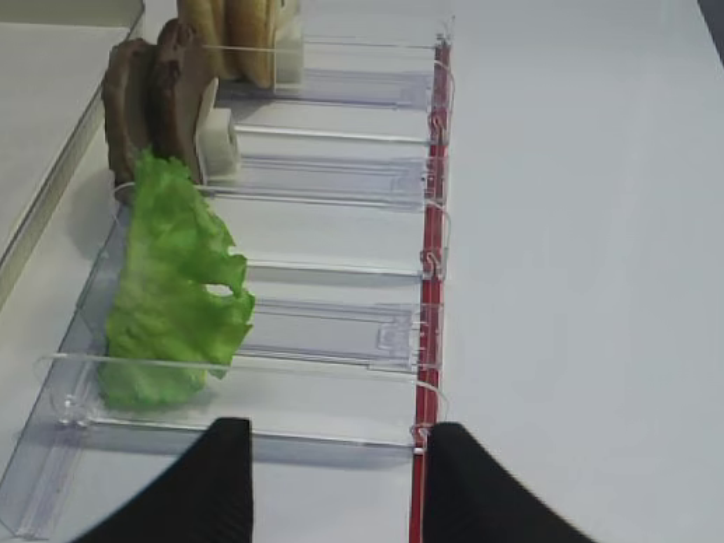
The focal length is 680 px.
With respect to the gripper, is the rack at 318,337 located on the left or on the right?
left
Where is the patty at 128,98 left-right relative to the gripper fingers, and how far (cm)?
left by 10.6
How far does the TCP still need to travel forward to reach the level of the patty at 128,98 (cm)?
25.0
In the wrist camera, up or down from the end effector centerline, how far is the patty at 128,98 (cm)?
up by 4.2
In the approach direction, what's the distance between the fingertips and the rack at 318,337 (cm)?
22.0
